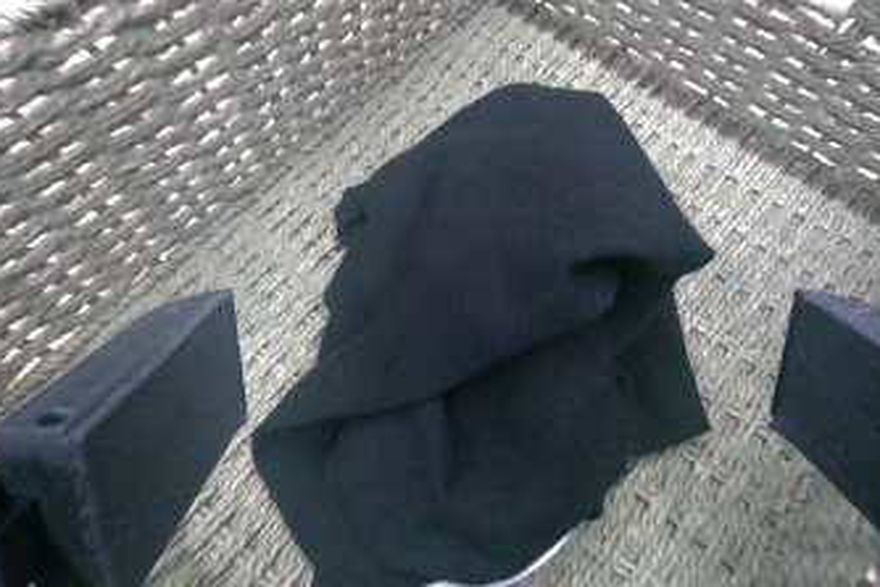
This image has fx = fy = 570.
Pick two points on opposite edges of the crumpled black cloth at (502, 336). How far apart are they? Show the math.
Actual size ≈ 15.8 cm
Edges: (275, 498), (679, 211)
Apparent size = √((679 − 275)² + (498 − 211)²) = 496 px
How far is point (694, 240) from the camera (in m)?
0.177
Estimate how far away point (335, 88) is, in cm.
26.4
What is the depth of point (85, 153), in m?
0.184
